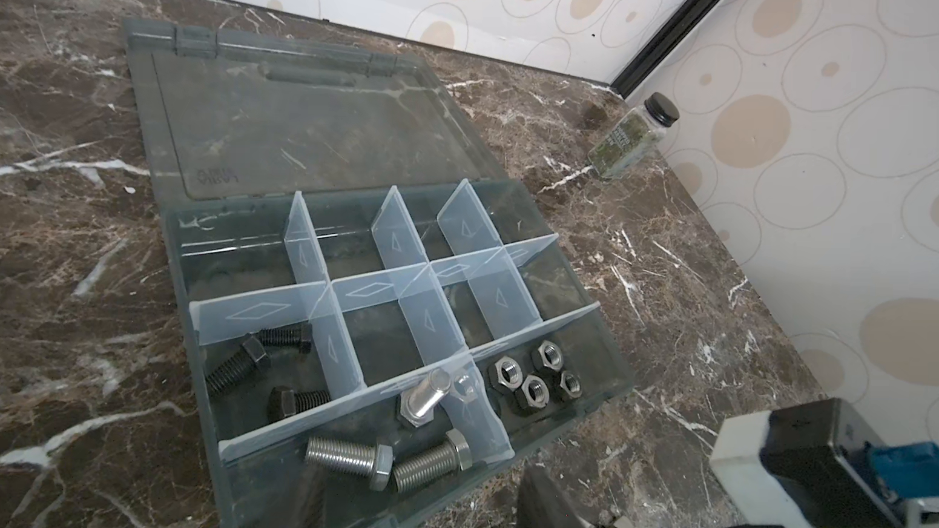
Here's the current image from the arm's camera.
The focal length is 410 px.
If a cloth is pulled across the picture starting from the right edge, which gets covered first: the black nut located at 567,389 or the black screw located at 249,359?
The black nut
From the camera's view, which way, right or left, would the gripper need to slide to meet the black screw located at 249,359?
Left
